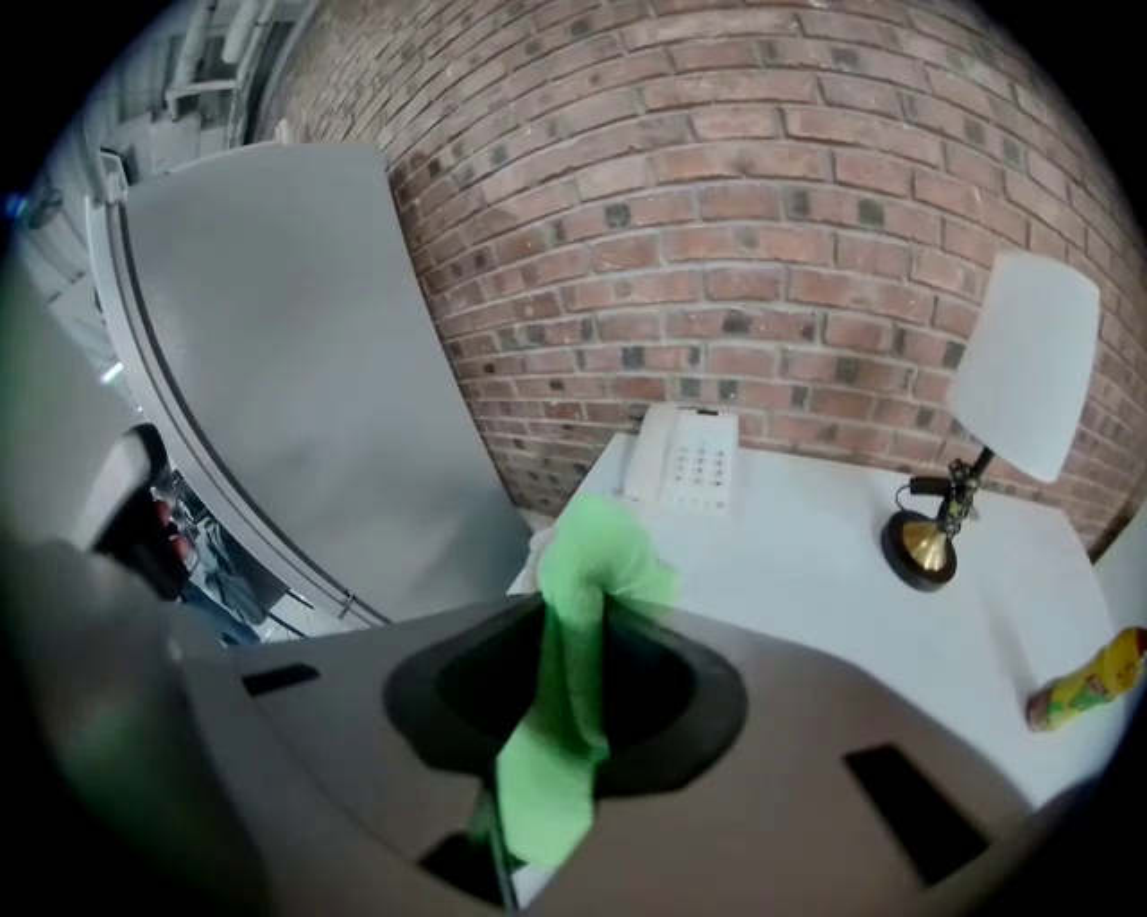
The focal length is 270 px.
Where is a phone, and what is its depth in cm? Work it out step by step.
Location: (683, 459)
Edge pixels: (635, 450), (736, 465)
Span in the image = √((736 − 635)² + (465 − 450)²) = 102 px
Real span ≈ 15.8 cm
Distance = focal length × real span ÷ span in the image = 270 × 15.8 ÷ 102 = 41.8 cm
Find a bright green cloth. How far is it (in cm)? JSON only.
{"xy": [599, 556], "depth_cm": 9.7}
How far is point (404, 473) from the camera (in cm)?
52.9
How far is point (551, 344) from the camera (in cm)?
52.5
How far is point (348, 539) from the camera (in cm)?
42.2
